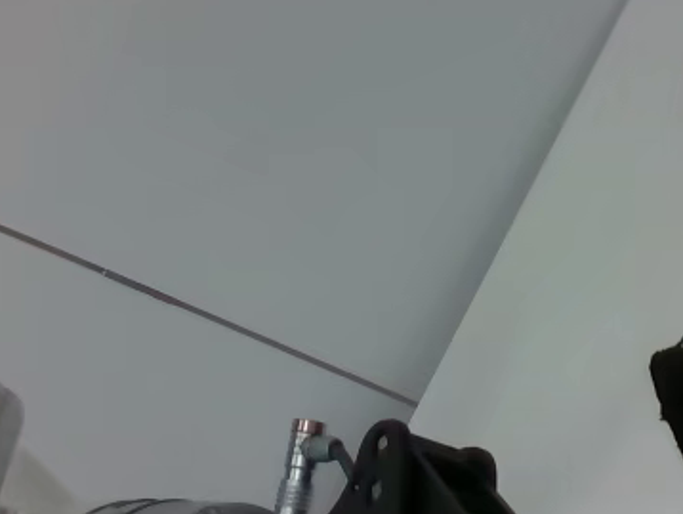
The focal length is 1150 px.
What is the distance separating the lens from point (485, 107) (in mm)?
725

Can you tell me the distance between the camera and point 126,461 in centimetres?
70.9

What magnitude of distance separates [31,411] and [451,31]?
336 mm

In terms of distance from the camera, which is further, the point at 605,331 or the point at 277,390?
the point at 277,390

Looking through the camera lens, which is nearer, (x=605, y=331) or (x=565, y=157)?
(x=605, y=331)

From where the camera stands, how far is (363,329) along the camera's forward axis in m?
0.736

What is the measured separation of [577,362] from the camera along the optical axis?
0.604 meters

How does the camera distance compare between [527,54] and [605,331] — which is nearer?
[605,331]

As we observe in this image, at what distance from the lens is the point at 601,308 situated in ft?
1.982

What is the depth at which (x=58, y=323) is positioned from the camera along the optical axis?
676mm

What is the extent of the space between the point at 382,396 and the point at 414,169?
15.0 cm

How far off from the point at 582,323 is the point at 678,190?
0.087m

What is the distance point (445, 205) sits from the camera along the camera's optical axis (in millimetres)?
733

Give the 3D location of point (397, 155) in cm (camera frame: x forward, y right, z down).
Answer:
(71.6, 3.5, -6.3)

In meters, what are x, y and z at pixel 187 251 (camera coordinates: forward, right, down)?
(0.690, -0.091, -0.004)

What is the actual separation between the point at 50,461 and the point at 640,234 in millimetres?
364

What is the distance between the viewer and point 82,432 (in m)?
0.696

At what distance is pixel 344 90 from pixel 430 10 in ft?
0.238

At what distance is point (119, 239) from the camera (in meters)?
0.676

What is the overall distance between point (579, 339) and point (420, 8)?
22.7cm

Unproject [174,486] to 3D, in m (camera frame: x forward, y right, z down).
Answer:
(0.723, -0.102, 0.140)
